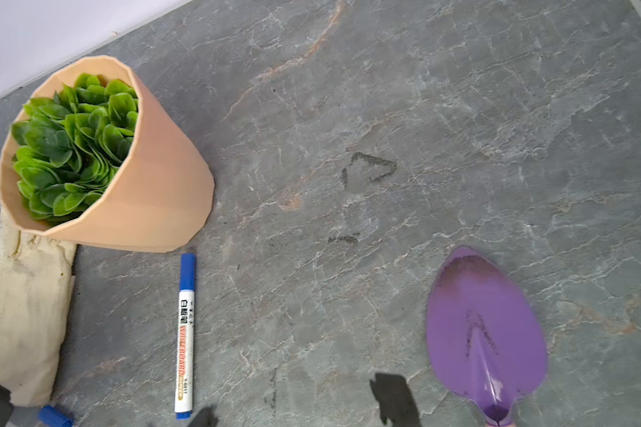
1. If the loose caps started tipping sideways toward the purple trowel, which side of the loose caps, left or right as the camera sees it, would need a brace?
[A] left [B] right
[B]
2. If two balls were rolled at equal speed straight from the camera, one to the loose caps and one to the purple trowel, which object would be hit first, the loose caps or the purple trowel?
[A] the loose caps [B] the purple trowel
[B]
3. Would pushing the purple trowel toward the gripper mean moving it rightward in the camera's view?
[A] yes [B] no
[B]
4. If you push the loose caps sideways from its left side, as seen from the camera, does it move toward the gripper or away from the gripper?
[A] toward the gripper [B] away from the gripper
[A]
5. If this scene were split into depth-ordered layers for compositing, would the layer for the loose caps sit above the layer for the purple trowel?
[A] no [B] yes
[A]
